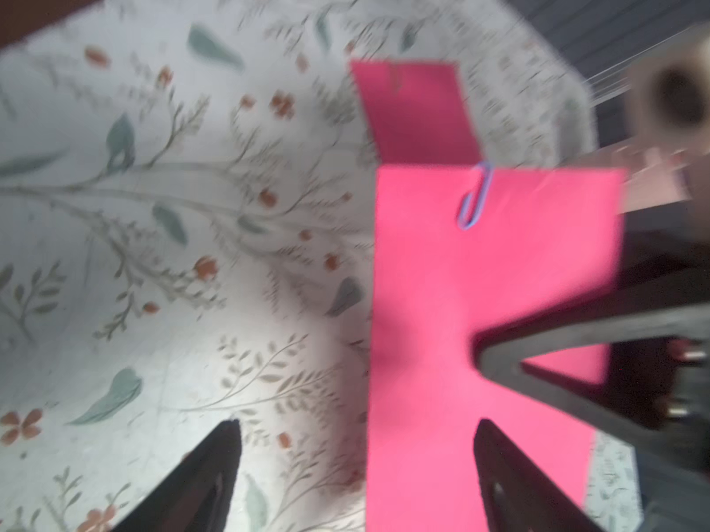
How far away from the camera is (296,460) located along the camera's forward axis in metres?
0.177

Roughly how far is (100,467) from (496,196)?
192 millimetres

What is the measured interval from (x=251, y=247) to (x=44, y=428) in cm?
11.1

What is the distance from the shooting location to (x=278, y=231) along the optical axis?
18.5 cm

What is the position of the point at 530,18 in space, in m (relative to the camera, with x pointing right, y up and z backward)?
(0.274, 0.363, -0.468)

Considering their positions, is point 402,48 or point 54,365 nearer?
point 54,365

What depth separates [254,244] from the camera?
0.175 meters

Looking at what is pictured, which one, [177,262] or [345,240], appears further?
[345,240]

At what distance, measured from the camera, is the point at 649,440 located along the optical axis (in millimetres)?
104

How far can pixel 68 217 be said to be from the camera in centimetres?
13.0

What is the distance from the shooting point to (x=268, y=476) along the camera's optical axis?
0.167 m

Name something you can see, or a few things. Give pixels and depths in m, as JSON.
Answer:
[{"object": "blue paperclip", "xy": [476, 197], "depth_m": 0.105}]

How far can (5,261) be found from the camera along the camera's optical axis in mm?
118

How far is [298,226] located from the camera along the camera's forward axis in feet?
0.633

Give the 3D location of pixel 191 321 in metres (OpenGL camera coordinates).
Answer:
(-0.084, -0.027, -0.153)

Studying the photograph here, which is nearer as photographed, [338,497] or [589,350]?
[589,350]

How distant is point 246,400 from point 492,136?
34.9cm

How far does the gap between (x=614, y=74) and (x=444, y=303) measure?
75.0 centimetres
